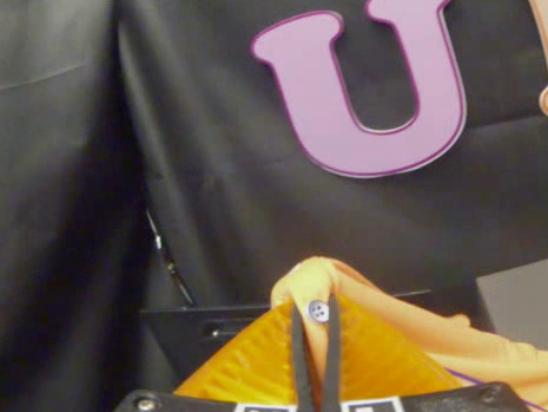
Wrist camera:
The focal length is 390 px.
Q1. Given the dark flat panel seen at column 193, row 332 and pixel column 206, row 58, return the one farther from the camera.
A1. Pixel column 206, row 58.

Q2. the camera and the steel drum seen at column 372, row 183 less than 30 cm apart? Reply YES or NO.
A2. Not found.

